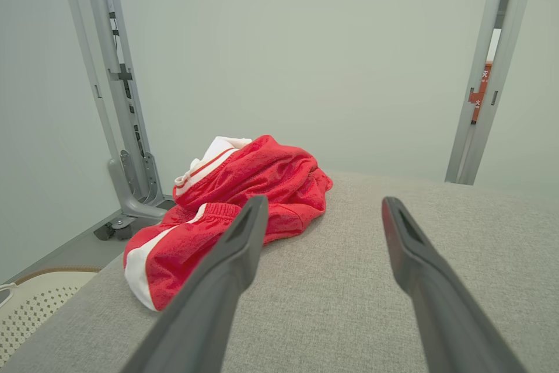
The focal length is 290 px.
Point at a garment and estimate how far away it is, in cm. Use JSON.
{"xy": [244, 168], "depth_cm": 32.5}
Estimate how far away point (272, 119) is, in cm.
85.5
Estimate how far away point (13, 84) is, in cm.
58.5
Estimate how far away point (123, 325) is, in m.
0.247
